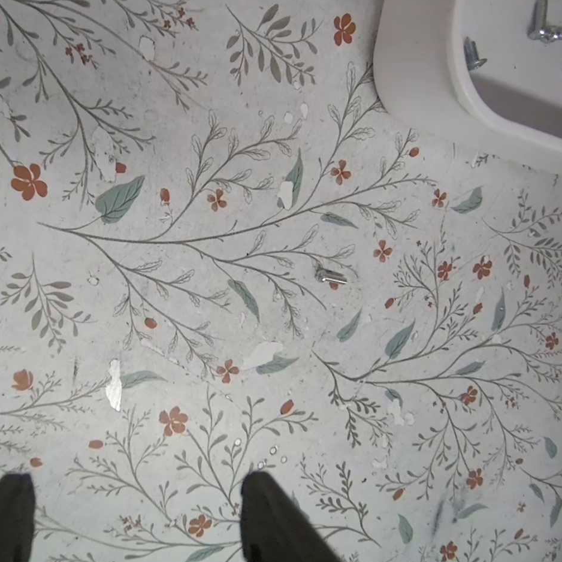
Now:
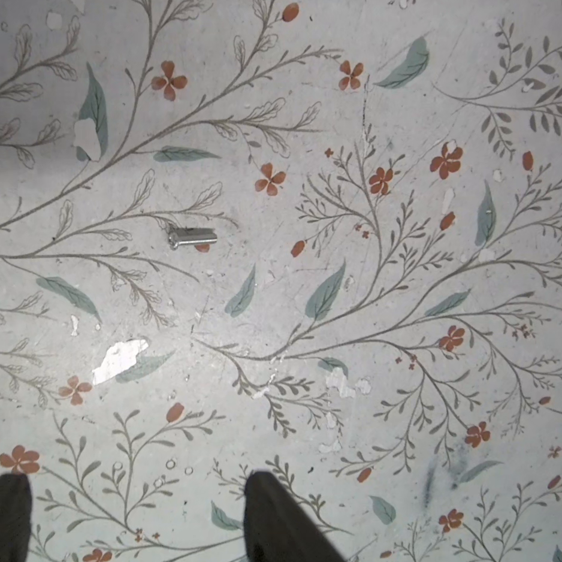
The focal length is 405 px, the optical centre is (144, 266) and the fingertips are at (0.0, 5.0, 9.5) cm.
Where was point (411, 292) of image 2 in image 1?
[450, 354]
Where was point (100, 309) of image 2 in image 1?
[261, 313]
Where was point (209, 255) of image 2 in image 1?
[336, 292]
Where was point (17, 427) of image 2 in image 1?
[180, 391]
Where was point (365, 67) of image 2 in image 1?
[447, 196]
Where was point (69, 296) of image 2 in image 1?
[244, 298]
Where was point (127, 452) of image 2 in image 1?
[247, 432]
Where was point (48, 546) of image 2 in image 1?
[169, 504]
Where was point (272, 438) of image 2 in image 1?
[344, 446]
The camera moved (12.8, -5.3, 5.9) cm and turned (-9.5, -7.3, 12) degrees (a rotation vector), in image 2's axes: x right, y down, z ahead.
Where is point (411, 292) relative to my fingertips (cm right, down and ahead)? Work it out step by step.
In image 1: (450, 354)
Lens distortion: small
With the camera's turn undone = (450, 354) rotated by (9.5, 7.3, -12) degrees = (542, 214)
Parallax in x = 542 − 411 = 131 px
Pixels from centre = 542 − 144 = 398 px
Depth = (focal length × move right − pixels from centre × move ahead) / parallax = (405 × 12.8 − 398 × 5.9) / 131 = (5184 − 2348.2) / 131 = 2835.8 / 131 = 21.6 cm
Right of the camera ≈ 14.4 cm
Down from the camera ≈ 1.3 cm
Offset = (right, down, depth) − fingertips = (14.4, 1.3, 21.6) − (0.0, 5.0, 9.5) = (14.4, -3.7, 12.1) cm
Would the fingertips close on that exact spot? no
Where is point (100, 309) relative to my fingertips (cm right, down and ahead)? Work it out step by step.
In image 1: (261, 313)
Lens distortion: small
With the camera's turn undone = (261, 313) rotated by (9.5, 7.3, -12) degrees = (320, 215)
Parallax in x = 320 − 100 = 220 px
Pixels from centre = 320 − 144 = 176 px
Depth = (focal length × move right − pixels from centre × move ahead) / parallax = (405 × 12.8 − 176 × 5.9) / 220 = (5184 − 1038.4) / 220 = 4145.6 / 220 = 18.8 cm
Right of the camera = (x − centre x) × depth / focal length = (100 − 144) × 18.8 / 405 = -2.0 cm
Down from the camera = (y − centre y) × depth / focal length = (309 − 266) × 18.8 / 405 = 2.0 cm
Offset = (right, down, depth) − fingertips = (-2.0, 2.0, 18.8) − (0.0, 5.0, 9.5) = (-2.0, -3.0, 9.3) cm
Would the fingertips close on that exact spot? no
